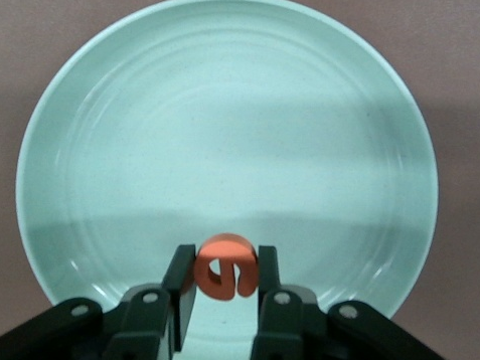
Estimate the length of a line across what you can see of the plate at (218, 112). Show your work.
Physical size ≈ 18.8 cm
Edges: (21, 148), (433, 156)
Apparent size = √((433 - 21)² + (156 - 148)²) = 412 px
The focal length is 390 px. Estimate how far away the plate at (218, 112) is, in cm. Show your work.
Depth = focal length × physical size / apparent size = 390 × 18.8 / 412 = 17.8 cm
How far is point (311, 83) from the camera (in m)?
0.19
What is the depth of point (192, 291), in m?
0.15
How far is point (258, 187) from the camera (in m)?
0.20
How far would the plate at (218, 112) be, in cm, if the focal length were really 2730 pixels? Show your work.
Depth = focal length × physical size / apparent size = 2730 × 18.8 / 412 = 124.6 cm
